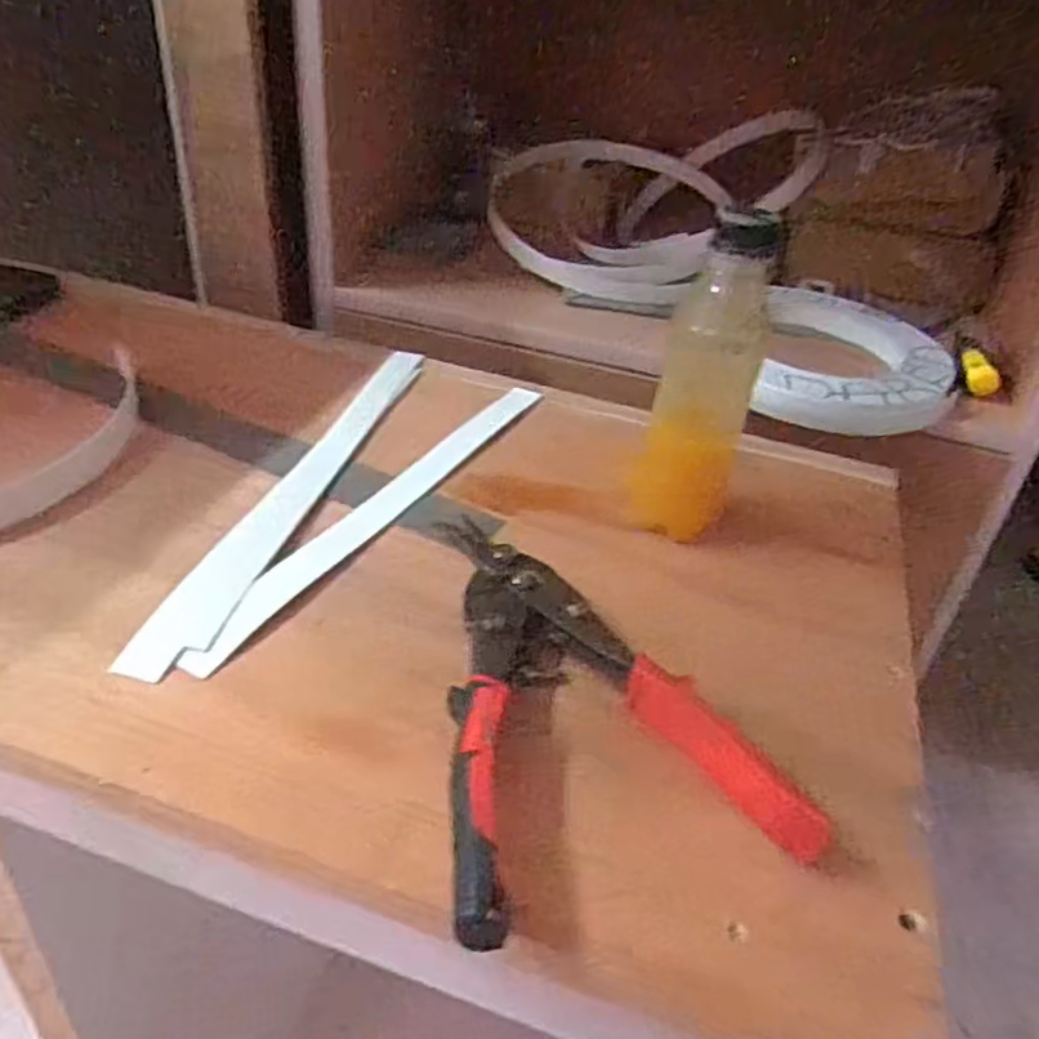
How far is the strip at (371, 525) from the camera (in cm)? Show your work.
Opposite edges: (183, 670), (523, 388)
Actual span ≈ 25.5 cm
Span in pixels = √((523 − 183)² + (670 − 388)²) = 442 px
Focal length ≈ 840 px
Depth = focal length × actual span / span in pixels = 840 × 25.5 / 442 = 48.5 cm
